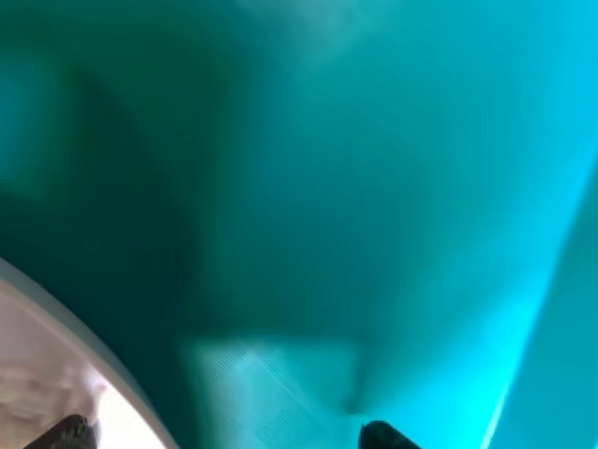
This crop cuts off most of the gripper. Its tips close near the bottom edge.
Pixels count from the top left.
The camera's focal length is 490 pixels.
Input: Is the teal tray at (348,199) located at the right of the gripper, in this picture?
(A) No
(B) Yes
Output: (B)
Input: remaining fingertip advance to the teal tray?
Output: 11mm.
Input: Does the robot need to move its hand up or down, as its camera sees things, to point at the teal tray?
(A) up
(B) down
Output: (A)
